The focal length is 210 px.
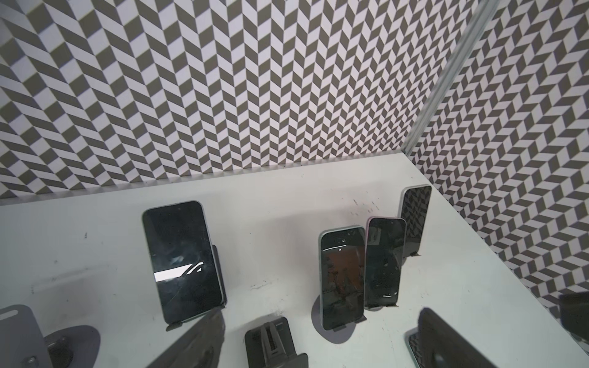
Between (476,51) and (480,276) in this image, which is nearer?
(480,276)

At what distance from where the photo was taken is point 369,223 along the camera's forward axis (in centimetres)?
34.2

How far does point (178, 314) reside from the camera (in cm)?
28.2

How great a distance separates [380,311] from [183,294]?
0.337 metres

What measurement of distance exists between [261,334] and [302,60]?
49.9 cm

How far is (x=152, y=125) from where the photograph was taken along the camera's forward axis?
0.420 meters

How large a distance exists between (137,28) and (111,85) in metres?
0.105

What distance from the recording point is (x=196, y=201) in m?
0.297

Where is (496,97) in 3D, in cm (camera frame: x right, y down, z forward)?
(47.5, -26.3, 55.3)

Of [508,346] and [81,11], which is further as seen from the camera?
[508,346]

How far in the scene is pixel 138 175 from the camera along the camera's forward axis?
18.74 inches

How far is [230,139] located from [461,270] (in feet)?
2.078

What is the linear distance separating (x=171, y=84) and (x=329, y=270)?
427mm

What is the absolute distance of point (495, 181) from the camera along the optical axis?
0.590 meters

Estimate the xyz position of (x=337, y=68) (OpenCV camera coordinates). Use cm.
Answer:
(4.8, -29.9, 49.5)

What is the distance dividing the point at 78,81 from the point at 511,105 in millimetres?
901

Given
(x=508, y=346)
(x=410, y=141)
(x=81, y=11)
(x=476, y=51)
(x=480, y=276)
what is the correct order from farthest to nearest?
(x=410, y=141)
(x=476, y=51)
(x=480, y=276)
(x=508, y=346)
(x=81, y=11)

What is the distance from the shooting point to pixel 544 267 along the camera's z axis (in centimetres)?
51.9

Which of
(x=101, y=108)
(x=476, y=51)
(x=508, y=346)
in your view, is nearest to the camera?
(x=101, y=108)

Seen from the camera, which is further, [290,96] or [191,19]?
[290,96]

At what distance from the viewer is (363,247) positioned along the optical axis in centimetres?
30.7

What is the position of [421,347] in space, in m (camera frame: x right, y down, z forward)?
(0.044, 0.058, 0.089)

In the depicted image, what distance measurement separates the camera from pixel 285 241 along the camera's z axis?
0.451m
